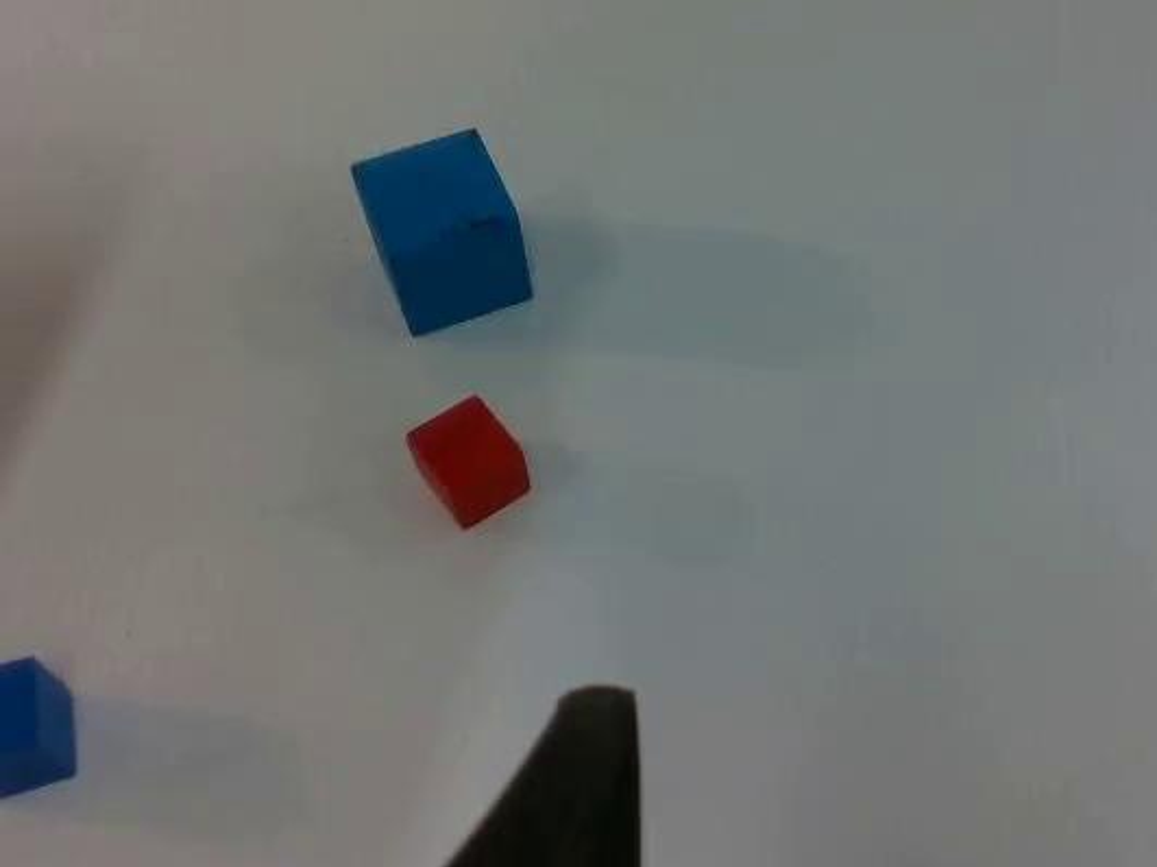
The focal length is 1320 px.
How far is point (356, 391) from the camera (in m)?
0.489
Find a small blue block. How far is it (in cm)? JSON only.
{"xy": [443, 218], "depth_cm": 46.8}
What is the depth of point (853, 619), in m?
0.436
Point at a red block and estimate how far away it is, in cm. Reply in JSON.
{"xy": [471, 462], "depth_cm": 44.1}
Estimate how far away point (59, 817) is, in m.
0.403
